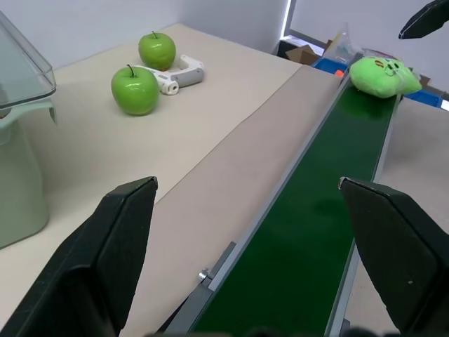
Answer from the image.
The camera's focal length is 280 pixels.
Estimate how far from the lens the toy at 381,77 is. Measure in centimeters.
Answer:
47.1 centimeters.
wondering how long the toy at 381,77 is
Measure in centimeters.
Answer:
11.1 centimeters.
